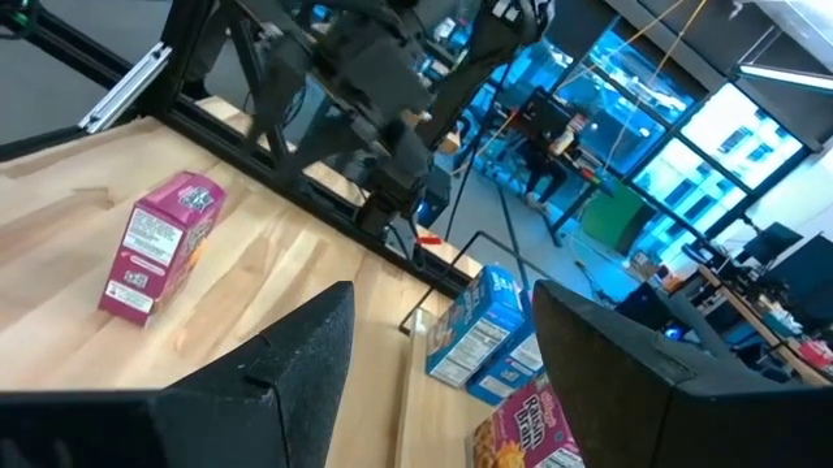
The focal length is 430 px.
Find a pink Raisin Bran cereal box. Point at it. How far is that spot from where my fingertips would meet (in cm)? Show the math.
Where the fingertips would meet: at (454, 302), depth ≈ 10.9 cm
Pink Raisin Bran cereal box: at (175, 213), depth ≈ 32.0 cm
Ahead = object depth - fingertip depth = 32.0 - 10.9 = 21.1 cm
Right of the fingertips ≈ -19.2 cm
Down from the fingertips ≈ -3.1 cm
Distance = sqrt(ahead^2 + right^2 + down^2) = sqrt(21.1^2 + (-19.2)^2 + (-3.1)^2) = 28.7 cm
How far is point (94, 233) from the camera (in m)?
0.411
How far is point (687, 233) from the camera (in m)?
4.261
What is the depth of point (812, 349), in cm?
256.9
